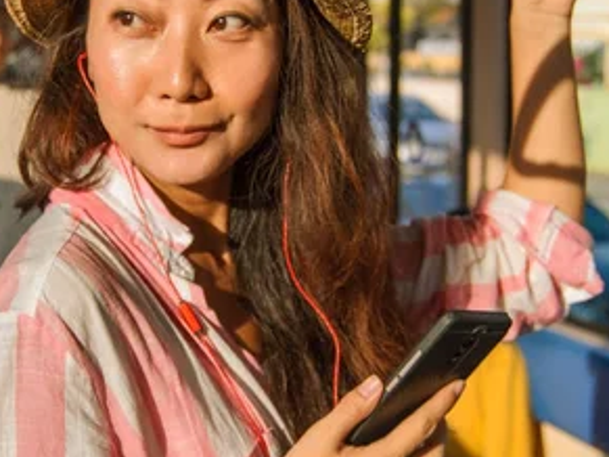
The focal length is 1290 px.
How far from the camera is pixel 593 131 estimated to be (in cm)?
362

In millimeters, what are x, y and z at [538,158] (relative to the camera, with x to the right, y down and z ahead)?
(288, -87, 1603)

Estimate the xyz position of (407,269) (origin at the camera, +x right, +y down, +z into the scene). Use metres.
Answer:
(0.13, 0.05, 1.63)

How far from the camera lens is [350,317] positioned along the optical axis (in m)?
1.47

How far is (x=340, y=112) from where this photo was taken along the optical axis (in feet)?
4.74

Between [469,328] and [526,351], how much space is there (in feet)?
8.18

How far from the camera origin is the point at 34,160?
4.50 ft

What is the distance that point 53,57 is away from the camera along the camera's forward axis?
1422mm

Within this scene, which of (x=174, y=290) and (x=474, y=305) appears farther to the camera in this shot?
(x=474, y=305)

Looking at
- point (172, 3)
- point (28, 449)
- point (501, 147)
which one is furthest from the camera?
point (501, 147)

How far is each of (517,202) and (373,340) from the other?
11.2 inches

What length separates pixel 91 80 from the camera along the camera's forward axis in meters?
1.39

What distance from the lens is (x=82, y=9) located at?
1.41m

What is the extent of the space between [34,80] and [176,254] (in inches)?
14.8

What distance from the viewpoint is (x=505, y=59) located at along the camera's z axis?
3.74 meters

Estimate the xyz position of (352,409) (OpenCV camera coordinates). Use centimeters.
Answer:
(4, 16, 113)

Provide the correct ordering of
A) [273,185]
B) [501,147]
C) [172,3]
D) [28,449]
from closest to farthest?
[28,449], [172,3], [273,185], [501,147]

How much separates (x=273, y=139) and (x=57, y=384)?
489 mm

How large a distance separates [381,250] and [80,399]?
0.51 m

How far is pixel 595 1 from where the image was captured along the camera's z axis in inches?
137

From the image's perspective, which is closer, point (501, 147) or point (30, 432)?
point (30, 432)

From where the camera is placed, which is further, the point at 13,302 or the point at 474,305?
the point at 474,305

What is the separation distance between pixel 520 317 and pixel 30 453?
741 millimetres
